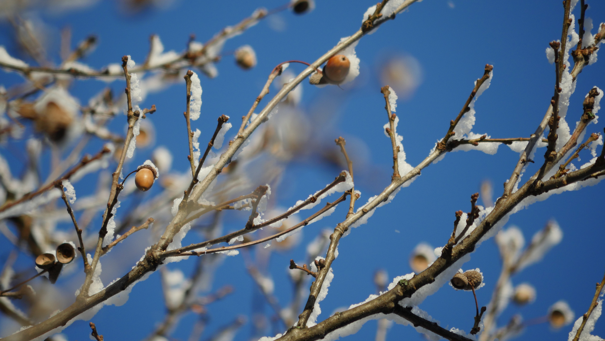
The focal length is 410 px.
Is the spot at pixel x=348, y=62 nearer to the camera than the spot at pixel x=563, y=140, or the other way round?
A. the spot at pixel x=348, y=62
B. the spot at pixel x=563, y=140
B
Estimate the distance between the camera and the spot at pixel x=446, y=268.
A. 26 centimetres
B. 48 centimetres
A
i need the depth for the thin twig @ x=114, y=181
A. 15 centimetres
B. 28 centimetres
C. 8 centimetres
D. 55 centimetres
B
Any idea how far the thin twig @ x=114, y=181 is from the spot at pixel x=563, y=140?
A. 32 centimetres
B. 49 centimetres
A
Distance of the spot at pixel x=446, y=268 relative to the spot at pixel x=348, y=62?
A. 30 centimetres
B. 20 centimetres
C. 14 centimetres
B
